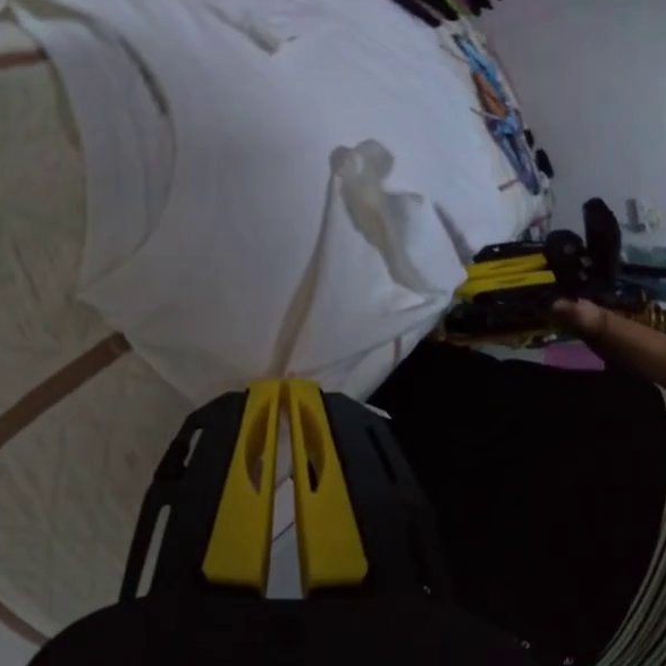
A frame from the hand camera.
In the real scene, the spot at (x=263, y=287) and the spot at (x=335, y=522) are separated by 6.2 inches, point to point.
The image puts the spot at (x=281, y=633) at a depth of 1.5 inches.
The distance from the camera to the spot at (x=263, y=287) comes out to 7.8 inches.
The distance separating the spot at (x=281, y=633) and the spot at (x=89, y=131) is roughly 8.7 inches.
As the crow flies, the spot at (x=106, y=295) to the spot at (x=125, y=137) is 3.7 inches.
